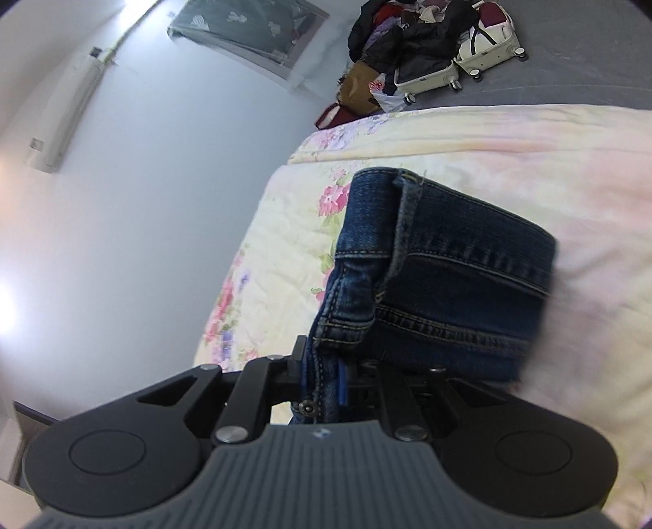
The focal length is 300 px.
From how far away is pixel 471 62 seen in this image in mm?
1073

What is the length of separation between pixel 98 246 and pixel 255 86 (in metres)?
1.577

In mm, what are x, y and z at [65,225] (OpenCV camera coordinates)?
(-1789, -332, 1533)

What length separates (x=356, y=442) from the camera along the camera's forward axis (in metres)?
0.054

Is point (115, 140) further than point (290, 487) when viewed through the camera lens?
Yes

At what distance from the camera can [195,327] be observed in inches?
81.24

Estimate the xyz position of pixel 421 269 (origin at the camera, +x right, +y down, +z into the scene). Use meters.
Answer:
(0.040, -0.001, 0.119)

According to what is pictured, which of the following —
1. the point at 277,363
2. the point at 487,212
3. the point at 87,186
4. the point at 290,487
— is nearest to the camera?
the point at 290,487

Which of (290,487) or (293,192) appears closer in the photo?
(290,487)

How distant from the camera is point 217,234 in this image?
1.990 m

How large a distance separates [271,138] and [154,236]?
1055 millimetres

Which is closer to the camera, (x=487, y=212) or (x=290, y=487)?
(x=290, y=487)

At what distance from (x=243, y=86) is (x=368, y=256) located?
2230 millimetres

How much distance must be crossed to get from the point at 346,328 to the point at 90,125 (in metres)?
2.340

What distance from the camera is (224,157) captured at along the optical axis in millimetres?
1893

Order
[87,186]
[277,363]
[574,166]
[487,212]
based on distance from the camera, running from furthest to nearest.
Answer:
[87,186] → [574,166] → [487,212] → [277,363]

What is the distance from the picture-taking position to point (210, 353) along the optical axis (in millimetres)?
976

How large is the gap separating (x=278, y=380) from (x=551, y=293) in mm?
221

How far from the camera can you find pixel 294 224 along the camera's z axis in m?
0.686

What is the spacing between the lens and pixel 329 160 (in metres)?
0.713

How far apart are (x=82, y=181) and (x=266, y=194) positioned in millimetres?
1589

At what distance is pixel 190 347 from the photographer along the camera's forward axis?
2.080 meters

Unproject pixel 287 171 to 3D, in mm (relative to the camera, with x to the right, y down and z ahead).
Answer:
(-108, -307, 880)
